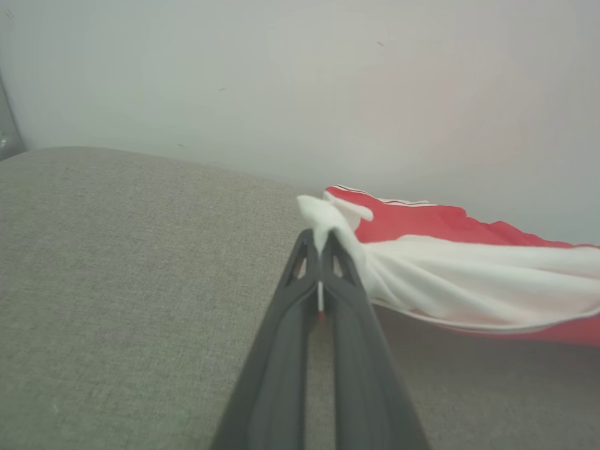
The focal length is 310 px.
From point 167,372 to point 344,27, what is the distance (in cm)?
43.5

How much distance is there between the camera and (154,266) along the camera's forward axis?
0.241 metres

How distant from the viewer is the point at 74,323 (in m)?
0.199

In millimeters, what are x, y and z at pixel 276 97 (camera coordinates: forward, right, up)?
(470, -36, 195)

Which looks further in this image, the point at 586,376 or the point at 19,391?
the point at 586,376

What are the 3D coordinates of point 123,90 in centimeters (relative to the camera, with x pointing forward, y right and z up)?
(49.4, -27.3, 21.0)

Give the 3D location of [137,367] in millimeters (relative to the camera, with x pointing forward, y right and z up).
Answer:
(184, -91, -81)

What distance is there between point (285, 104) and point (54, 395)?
0.425m

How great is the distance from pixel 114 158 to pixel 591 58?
650 mm

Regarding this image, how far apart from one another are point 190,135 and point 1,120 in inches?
12.27

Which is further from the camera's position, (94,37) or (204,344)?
(94,37)

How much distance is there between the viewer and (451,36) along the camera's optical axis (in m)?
0.387

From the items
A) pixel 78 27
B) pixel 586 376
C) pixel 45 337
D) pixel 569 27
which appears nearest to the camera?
pixel 45 337

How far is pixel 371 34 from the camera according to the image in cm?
40.0

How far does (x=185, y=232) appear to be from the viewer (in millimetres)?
277

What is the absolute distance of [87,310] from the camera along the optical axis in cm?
20.6

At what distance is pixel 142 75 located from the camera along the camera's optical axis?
47.7 centimetres

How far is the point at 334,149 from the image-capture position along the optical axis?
1.668 feet

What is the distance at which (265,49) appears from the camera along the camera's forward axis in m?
0.431

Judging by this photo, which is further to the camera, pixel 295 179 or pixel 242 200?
pixel 295 179

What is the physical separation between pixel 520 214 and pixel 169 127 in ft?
2.145

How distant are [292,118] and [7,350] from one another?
41.6cm

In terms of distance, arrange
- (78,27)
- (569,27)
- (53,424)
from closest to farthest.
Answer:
(53,424), (569,27), (78,27)
